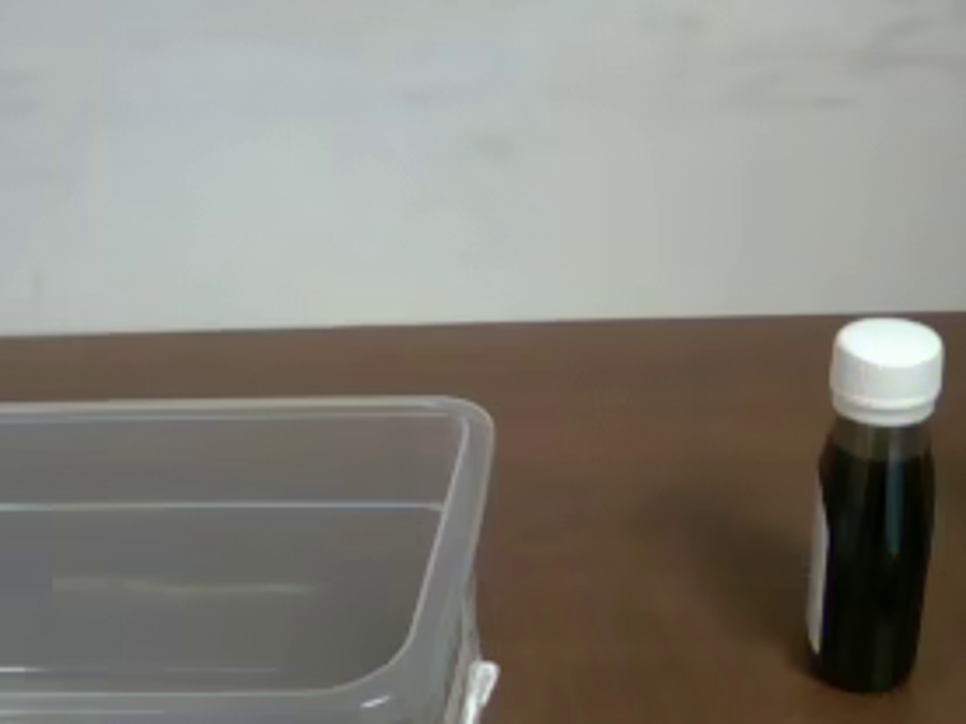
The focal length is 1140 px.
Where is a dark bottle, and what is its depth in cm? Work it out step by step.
Pixel: (887, 372)
Edges: (820, 501), (932, 510)
Apparent size = sqrt((932 - 820)^2 + (510 - 501)^2) = 112 px
Physical size ≈ 3.2 cm
Distance from the camera = focal length * physical size / apparent size = 1140 * 3.2 / 112 = 32.6 cm
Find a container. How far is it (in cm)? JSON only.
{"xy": [92, 617], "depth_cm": 36.7}
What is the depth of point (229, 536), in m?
0.349
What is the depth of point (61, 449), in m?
0.338
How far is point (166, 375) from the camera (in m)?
0.599
